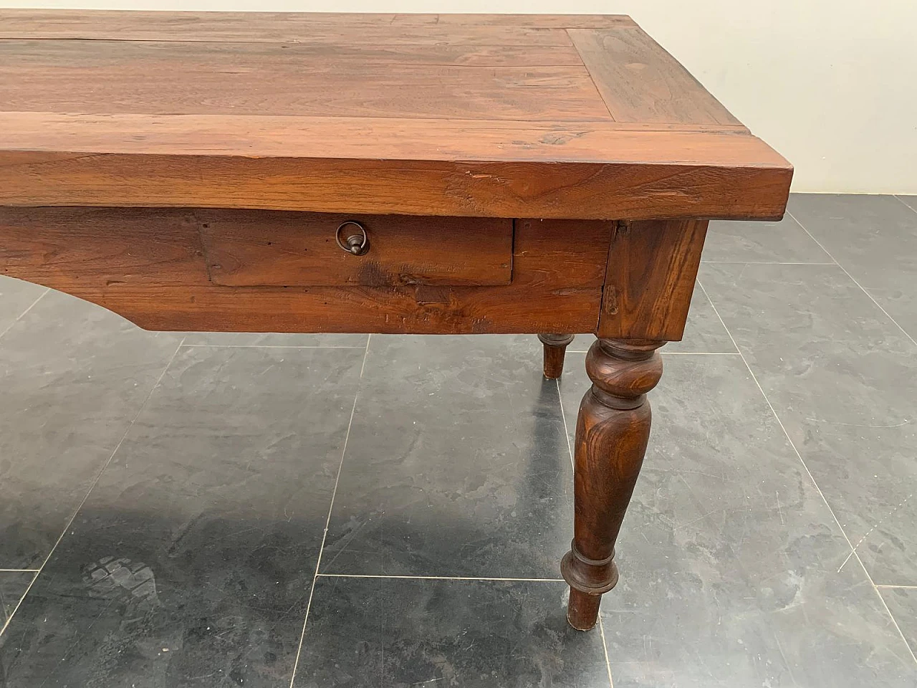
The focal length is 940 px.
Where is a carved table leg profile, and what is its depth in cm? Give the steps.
Pixel: (607, 466)
Edges: (579, 628), (629, 342)
Span in pixels = sqrt((629 - 579)^2 + (628 - 342)^2) = 290 px
True span: about 53.3 cm
Depth = focal length * true span / span in pixels = 940 * 53.3 / 290 = 172.8 cm
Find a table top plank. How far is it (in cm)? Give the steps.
Pixel: (645, 80)
Edges: (567, 32), (734, 124)
Span in pixels = sqrt((734 - 567)^2 + (124 - 32)^2) = 191 px
True span: about 37.3 cm
Depth = focal length * true span / span in pixels = 940 * 37.3 / 191 = 183.6 cm
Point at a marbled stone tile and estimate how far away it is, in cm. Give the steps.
Pixel: (453, 464)
Edges: (415, 573), (497, 337)
Span in pixels = sqrt((497 - 415)^2 + (573 - 337)^2) = 250 px
True span: about 64.0 cm
Depth = focal length * true span / span in pixels = 940 * 64.0 / 250 = 240.6 cm
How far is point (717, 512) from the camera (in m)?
2.281
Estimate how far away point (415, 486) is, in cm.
234.4
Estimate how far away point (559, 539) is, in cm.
220.4
